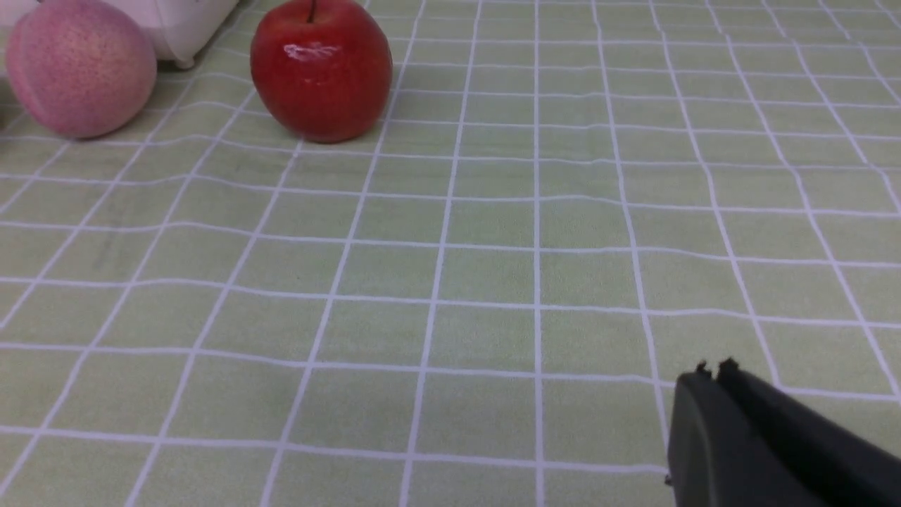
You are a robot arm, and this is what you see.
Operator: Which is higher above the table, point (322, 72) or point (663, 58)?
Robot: point (322, 72)
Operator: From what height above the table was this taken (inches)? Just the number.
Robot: 8.4
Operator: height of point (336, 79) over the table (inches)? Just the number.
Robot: 1.8
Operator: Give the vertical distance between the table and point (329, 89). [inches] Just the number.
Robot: 1.6
